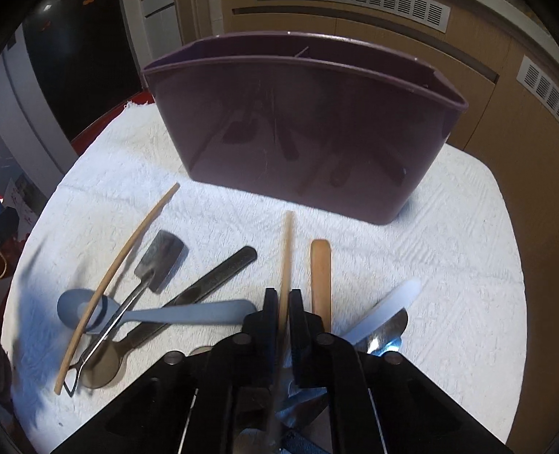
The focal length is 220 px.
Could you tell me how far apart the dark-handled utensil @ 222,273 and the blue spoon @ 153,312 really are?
Approx. 2.1 inches
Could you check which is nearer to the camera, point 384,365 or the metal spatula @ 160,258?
Point 384,365
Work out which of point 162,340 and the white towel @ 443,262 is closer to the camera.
Point 162,340
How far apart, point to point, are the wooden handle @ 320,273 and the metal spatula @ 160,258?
Approx. 4.3 inches
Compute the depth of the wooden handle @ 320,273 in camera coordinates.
Approx. 5.2 inches
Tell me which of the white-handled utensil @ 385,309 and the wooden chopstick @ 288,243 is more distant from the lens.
The wooden chopstick
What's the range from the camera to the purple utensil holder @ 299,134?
Approx. 4.4 inches
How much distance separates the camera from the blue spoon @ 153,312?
Approx. 4.6 inches
